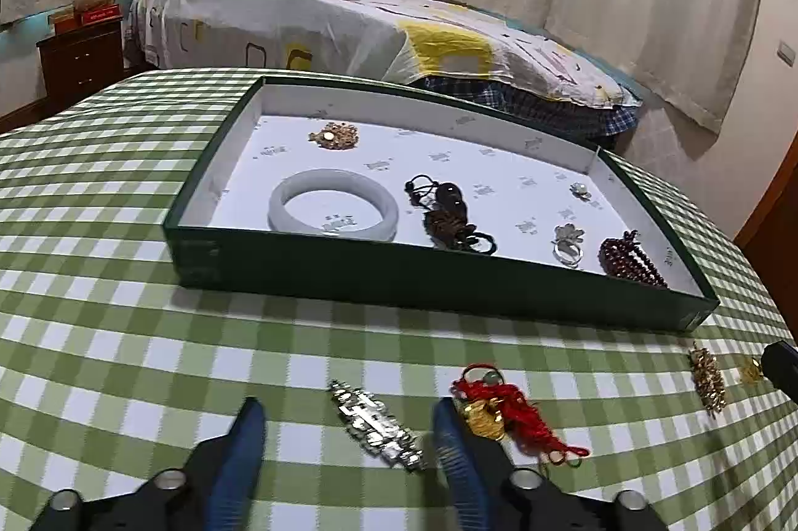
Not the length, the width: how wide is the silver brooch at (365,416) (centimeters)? 1.4 centimeters
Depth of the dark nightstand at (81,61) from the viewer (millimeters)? 1212 millimeters
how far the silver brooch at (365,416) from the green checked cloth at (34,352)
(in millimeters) 145 millimeters
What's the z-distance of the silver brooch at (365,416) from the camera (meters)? 0.129 meters
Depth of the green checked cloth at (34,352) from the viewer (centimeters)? 12.3 centimeters
